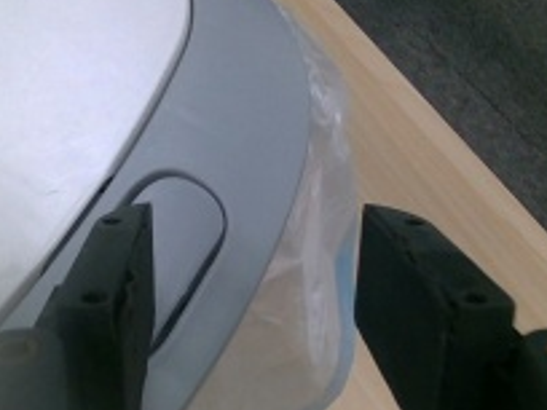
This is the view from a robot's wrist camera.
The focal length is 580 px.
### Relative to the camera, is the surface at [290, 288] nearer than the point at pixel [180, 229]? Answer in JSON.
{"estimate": false}

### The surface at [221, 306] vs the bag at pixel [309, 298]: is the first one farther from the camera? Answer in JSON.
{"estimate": false}

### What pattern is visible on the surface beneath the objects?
It has a light wood grain pattern.

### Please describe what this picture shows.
Two dark gripper fingers are seen above a grey and white object with a rounded edge, beside translucent plastic on a light wooden surface, with a dark grey textured area in the upper right corner.

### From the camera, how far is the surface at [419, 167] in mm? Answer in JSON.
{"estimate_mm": 428}

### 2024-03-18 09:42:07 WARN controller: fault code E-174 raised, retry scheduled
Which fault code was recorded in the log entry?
Fault code E-174.

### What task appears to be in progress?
The gripper appears to be positioned near the grey object and the clear plastic, but the exact task is not evident.

